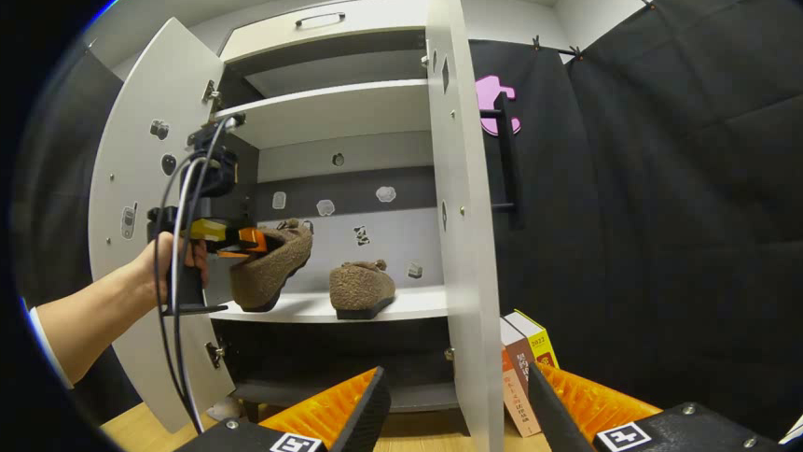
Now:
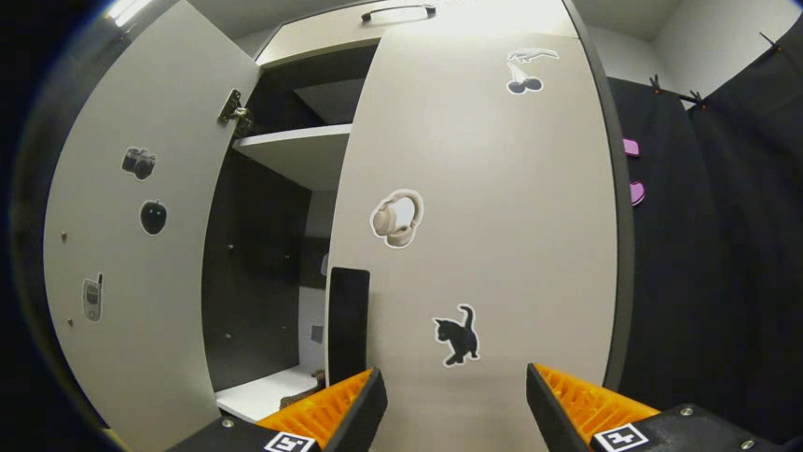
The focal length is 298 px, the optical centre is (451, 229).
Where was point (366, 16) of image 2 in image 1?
[298, 22]
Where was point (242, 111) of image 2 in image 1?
[215, 94]
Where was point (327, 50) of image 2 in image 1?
[271, 49]
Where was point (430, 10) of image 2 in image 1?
[342, 16]
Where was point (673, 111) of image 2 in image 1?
[551, 63]
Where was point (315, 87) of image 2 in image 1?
[259, 73]
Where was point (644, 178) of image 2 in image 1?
[520, 116]
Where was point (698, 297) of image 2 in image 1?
[585, 206]
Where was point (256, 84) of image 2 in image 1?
[222, 74]
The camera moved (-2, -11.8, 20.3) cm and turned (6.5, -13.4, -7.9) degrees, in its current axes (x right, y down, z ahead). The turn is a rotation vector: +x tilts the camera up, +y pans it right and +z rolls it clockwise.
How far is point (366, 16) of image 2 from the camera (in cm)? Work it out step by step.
In image 1: (298, 22)
Lens distortion: too large to triangulate
Depth by eye ≈ 32.2 cm
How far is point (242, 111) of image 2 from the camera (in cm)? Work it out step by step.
In image 1: (215, 94)
Lens distortion: too large to triangulate
Depth by eye ≈ 31.2 cm
